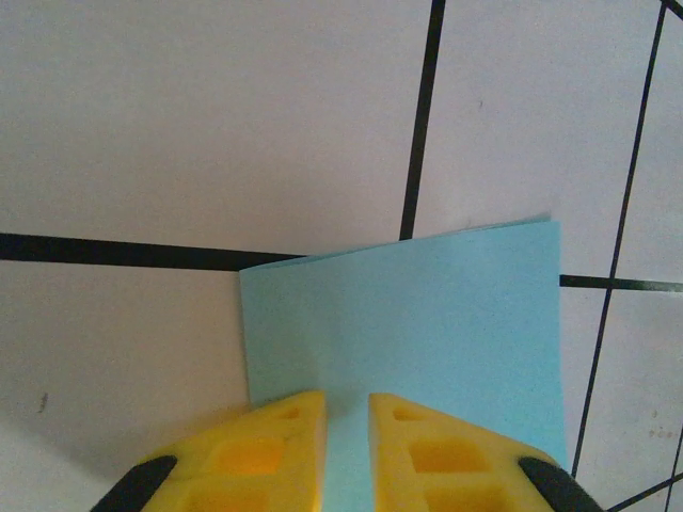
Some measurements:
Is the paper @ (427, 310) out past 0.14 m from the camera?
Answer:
no
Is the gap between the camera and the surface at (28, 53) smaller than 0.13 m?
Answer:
yes
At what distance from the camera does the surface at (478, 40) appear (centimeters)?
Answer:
approx. 10.3 cm
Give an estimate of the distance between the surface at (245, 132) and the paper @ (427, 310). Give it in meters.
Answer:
approx. 0.061 m
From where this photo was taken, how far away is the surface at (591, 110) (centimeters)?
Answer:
approx. 13.1 cm
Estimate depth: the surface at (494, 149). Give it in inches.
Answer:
approx. 4.4 in
